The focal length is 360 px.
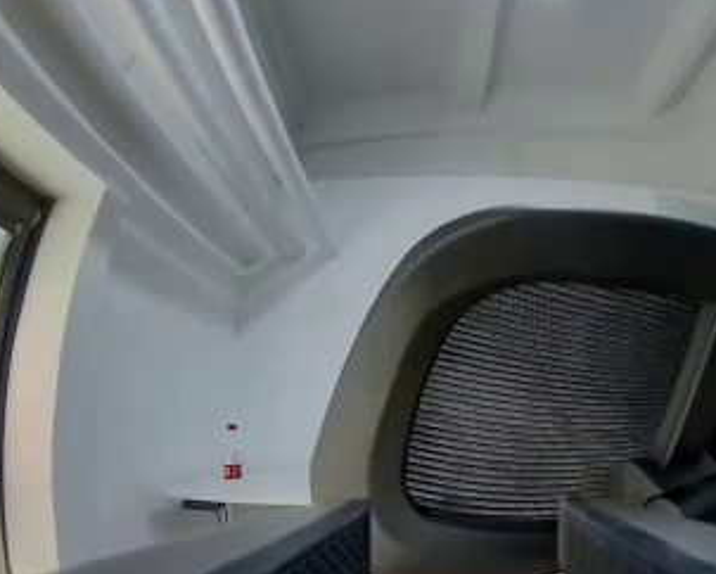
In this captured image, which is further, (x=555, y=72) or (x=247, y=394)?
(x=555, y=72)

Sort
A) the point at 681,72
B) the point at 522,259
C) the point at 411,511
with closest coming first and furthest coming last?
the point at 522,259
the point at 411,511
the point at 681,72

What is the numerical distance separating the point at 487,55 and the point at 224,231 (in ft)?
6.122

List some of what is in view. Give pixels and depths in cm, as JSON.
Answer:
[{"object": "backrest", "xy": [553, 402], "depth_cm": 13.6}]

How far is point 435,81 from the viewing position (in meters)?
2.368

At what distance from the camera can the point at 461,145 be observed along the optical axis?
7.574 ft

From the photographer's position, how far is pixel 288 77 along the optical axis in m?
2.278

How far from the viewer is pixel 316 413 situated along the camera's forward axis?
1692 mm

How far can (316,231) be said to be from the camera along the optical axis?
1.806m

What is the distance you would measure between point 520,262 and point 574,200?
2205mm

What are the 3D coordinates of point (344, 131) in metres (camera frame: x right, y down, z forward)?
(-0.122, -1.080, 2.486)

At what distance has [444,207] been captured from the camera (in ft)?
6.556

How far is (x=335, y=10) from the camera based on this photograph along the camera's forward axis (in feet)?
6.261

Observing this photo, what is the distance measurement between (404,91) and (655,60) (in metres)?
1.923

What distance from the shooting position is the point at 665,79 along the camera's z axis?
1.852 metres

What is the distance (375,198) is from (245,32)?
129.7cm

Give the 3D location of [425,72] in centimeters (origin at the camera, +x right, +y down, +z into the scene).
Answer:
(39.2, -149.2, 229.6)

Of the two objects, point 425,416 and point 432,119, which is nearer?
point 425,416
